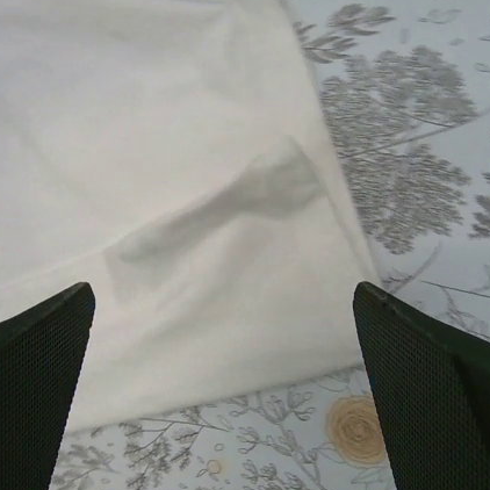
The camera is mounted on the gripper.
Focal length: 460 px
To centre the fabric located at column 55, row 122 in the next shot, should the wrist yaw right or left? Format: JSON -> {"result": "left"}
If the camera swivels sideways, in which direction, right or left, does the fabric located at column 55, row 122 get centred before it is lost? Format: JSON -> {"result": "left"}
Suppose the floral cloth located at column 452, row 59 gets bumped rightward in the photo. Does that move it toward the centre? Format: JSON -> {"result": "no"}
